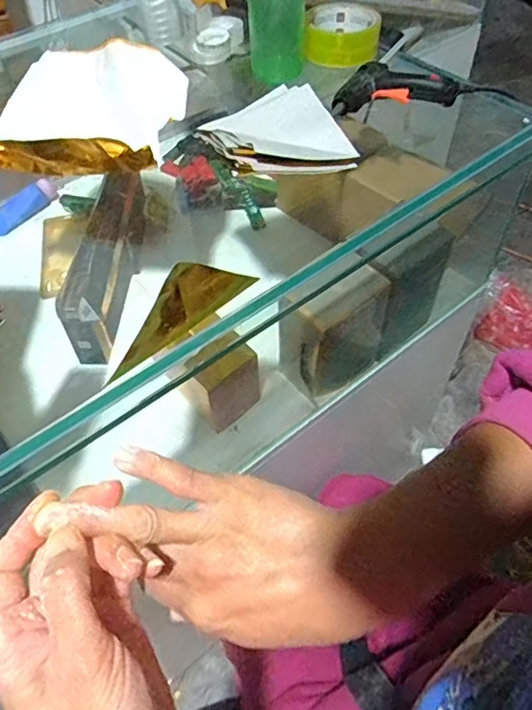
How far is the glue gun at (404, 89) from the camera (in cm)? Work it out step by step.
Endpoints: (333, 97), (461, 86)
Real size ≈ 13.3 cm
Size in the image = √((461 - 333)² + (97 - 86)²) = 128 px
Focal length ≈ 550 px
Depth = focal length · real size / size in the image = 550 · 13.3 / 128 = 57.1 cm
